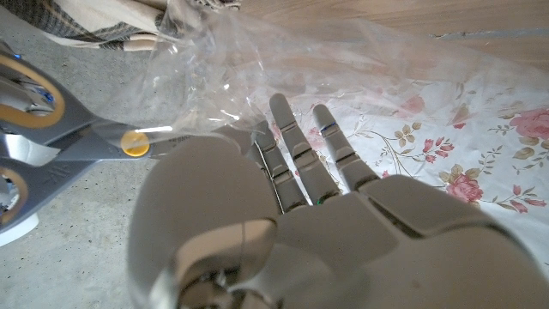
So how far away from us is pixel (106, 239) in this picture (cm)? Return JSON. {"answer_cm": 81.1}
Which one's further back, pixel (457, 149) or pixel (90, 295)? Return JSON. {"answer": "pixel (90, 295)"}
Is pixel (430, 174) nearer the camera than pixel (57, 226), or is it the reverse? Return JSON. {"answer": "pixel (430, 174)"}
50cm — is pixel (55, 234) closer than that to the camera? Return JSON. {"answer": false}
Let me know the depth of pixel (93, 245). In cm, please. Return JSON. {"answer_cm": 78.0}
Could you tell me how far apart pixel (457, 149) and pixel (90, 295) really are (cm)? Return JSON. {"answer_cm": 138.9}
